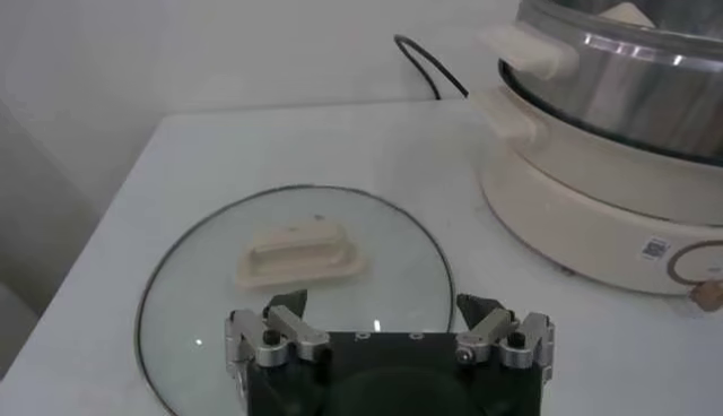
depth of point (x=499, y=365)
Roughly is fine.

approximately 6 in

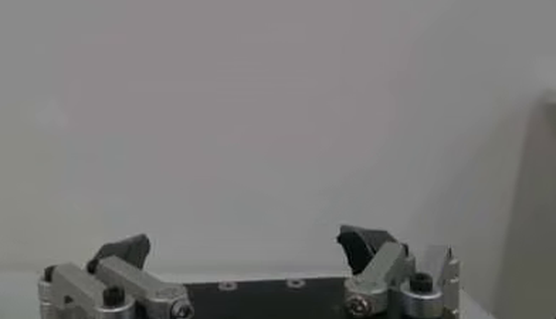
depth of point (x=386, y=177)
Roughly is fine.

approximately 23 in

